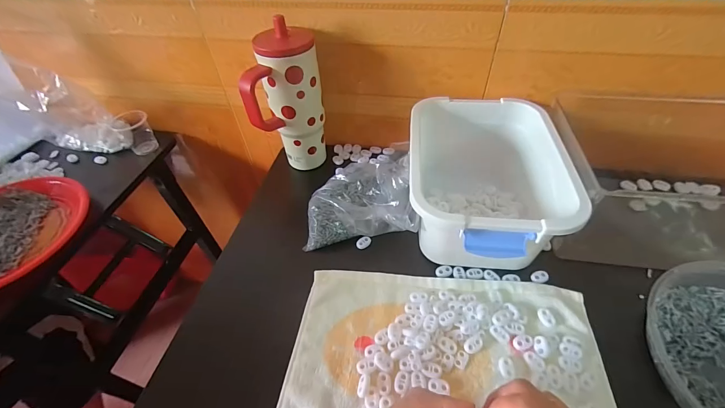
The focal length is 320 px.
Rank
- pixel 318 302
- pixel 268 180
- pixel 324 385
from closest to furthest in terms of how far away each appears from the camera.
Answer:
pixel 324 385
pixel 318 302
pixel 268 180

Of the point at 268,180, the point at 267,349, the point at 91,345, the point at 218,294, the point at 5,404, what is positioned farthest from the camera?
the point at 91,345

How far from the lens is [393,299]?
15.86 inches

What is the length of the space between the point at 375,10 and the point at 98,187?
2.026 ft

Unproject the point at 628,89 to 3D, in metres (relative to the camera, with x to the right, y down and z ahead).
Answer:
(0.383, -0.165, 0.462)

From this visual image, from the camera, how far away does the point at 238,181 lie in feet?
2.94

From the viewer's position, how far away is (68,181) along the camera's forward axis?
547 mm

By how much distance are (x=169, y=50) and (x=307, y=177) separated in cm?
33.0

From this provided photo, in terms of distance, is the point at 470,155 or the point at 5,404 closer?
the point at 470,155

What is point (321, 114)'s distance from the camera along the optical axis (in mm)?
526

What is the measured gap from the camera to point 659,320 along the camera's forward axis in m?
0.37

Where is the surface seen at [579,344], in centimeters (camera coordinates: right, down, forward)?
(23.8, 15.4, 35.2)

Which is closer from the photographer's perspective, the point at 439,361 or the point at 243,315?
the point at 439,361

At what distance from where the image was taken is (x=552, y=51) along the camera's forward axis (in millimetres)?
447

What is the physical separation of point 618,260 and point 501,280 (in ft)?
0.59

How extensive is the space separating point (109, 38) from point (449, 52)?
586 millimetres

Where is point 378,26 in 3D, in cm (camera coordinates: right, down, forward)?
(2.3, -25.7, 46.6)

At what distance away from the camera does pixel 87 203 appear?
1.766 feet

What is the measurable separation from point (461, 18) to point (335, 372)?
18.58 inches

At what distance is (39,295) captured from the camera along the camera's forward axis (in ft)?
2.13

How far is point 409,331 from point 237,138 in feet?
1.73

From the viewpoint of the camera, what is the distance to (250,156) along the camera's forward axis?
705 mm
